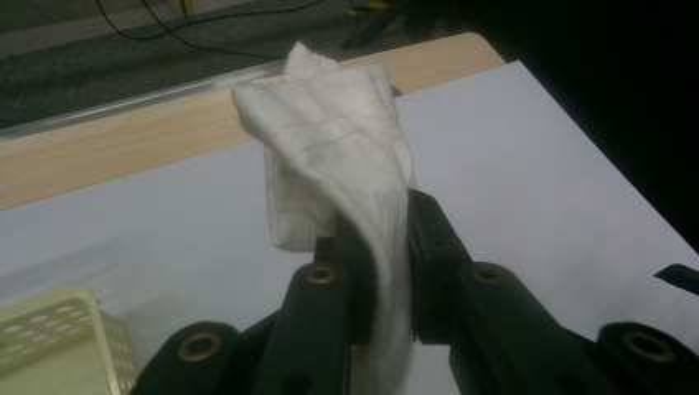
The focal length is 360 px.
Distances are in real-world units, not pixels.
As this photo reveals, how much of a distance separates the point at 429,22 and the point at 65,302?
162.9cm

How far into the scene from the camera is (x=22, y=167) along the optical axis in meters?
0.378

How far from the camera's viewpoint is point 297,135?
8.9 centimetres

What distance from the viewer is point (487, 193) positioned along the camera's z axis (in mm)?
454

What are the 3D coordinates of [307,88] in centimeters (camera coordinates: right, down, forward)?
(-1.2, -3.0, 9.8)

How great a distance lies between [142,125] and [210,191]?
132 mm

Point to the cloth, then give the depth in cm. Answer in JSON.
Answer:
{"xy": [347, 165], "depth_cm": 9.0}

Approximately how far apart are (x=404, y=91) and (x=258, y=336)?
51.8 cm

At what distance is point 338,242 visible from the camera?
0.086m

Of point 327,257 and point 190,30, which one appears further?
point 190,30

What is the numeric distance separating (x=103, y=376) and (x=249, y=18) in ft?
4.877

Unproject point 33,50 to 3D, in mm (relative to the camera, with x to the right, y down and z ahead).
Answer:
(-1070, -501, 1204)

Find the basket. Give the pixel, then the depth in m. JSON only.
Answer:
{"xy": [66, 338], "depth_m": 0.287}

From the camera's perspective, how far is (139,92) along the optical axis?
3.984 feet

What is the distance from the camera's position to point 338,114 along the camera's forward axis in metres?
0.098

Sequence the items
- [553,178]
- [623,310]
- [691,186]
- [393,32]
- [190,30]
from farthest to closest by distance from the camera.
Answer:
[393,32] > [190,30] > [691,186] > [553,178] > [623,310]

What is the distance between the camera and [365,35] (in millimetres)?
1505

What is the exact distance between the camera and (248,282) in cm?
35.1
